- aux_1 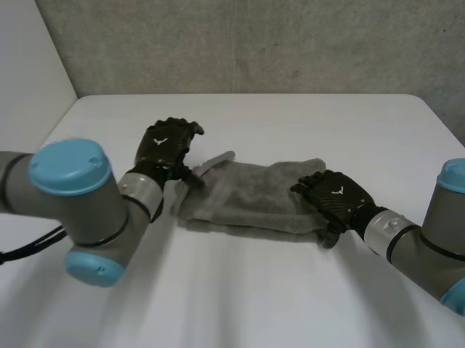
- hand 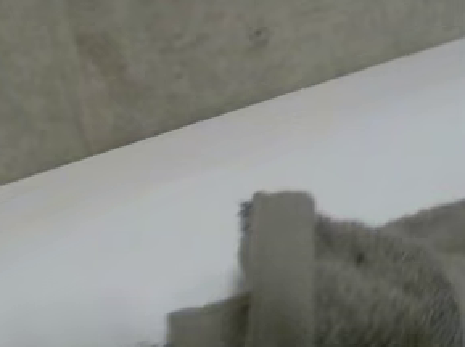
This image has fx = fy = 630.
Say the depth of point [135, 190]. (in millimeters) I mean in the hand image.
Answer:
The range from the camera to point [135, 190] is 503 millimetres.
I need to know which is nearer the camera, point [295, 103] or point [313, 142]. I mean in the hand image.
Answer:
Looking at point [295, 103] and point [313, 142], the camera sits closer to point [313, 142].
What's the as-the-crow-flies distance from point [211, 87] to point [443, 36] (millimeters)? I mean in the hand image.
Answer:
The 3D distance between point [211, 87] and point [443, 36] comes to 340 millimetres.
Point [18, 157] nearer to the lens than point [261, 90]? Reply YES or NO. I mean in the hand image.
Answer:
YES
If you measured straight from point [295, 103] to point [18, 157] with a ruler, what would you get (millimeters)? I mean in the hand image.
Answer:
In the real scene, point [295, 103] and point [18, 157] are separated by 294 millimetres, point to point.
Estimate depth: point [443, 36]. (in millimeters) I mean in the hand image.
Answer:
The distance between the lens and point [443, 36] is 830 millimetres.
